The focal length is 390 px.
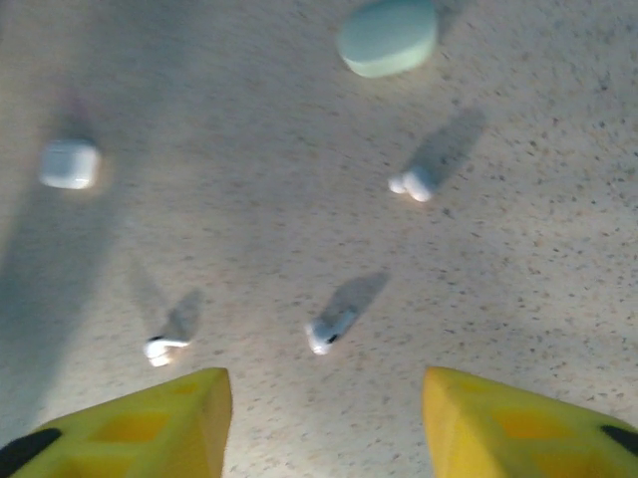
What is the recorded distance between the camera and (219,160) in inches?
11.72

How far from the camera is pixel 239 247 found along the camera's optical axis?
0.281m

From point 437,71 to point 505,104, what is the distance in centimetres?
4.7

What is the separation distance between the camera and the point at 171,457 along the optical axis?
60mm

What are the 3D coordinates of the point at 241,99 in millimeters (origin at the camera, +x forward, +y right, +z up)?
(297, -60, 110)

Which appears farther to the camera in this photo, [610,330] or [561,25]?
[561,25]

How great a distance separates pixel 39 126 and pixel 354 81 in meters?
0.336

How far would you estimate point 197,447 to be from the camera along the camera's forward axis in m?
0.071

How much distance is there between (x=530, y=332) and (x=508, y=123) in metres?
0.116

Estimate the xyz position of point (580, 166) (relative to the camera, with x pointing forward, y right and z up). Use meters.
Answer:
(0.204, 0.137, 0.040)

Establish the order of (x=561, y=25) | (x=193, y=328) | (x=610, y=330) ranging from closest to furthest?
(x=610, y=330), (x=561, y=25), (x=193, y=328)

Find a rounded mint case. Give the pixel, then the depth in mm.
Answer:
[387, 35], 228 mm

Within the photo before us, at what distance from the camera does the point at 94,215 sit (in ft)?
1.131

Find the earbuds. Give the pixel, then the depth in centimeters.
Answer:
(331,330), 23.4 centimeters

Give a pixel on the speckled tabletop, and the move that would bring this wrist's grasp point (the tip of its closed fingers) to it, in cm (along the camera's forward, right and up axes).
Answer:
(558, 249), offset (11.0, 12.4, 3.1)

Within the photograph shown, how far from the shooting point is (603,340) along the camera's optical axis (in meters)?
0.191

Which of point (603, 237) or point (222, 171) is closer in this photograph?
point (603, 237)

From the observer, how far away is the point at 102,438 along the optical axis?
6.6cm

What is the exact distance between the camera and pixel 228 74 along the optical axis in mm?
305

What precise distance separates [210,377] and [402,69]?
0.222 meters
